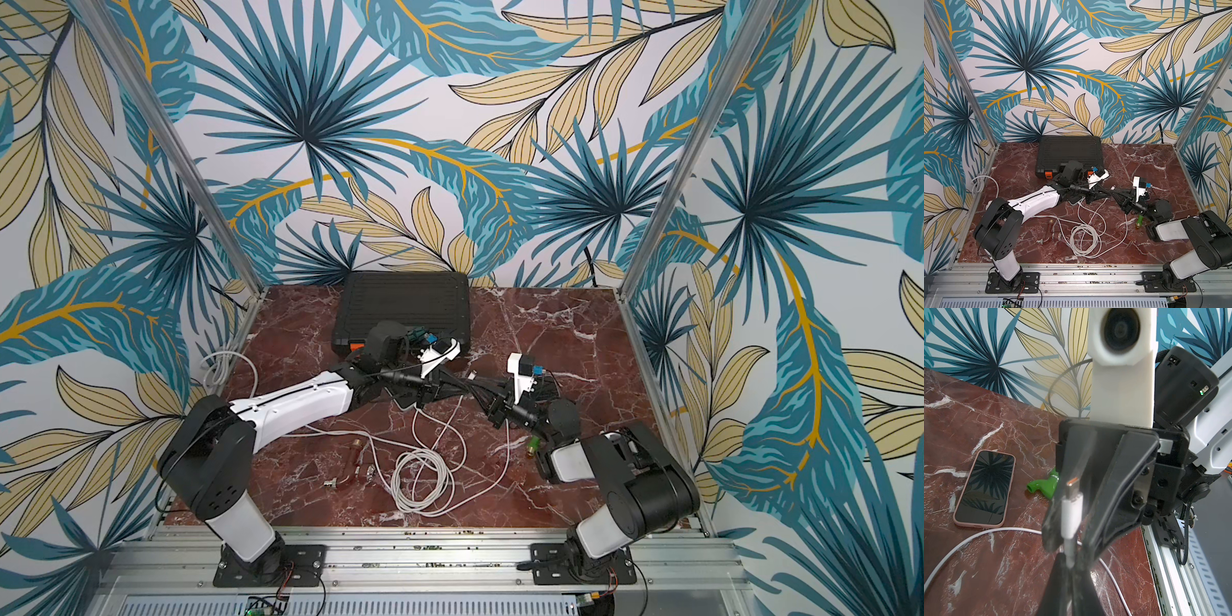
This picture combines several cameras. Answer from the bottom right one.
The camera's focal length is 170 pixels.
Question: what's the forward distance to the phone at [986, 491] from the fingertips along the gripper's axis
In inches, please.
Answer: Approx. 7.2 inches.

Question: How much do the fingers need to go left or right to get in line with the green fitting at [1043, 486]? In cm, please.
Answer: Left: 4.9 centimeters.

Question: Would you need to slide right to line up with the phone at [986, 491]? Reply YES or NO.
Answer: NO.

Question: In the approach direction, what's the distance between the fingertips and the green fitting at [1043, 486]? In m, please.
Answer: Approx. 0.218 meters.

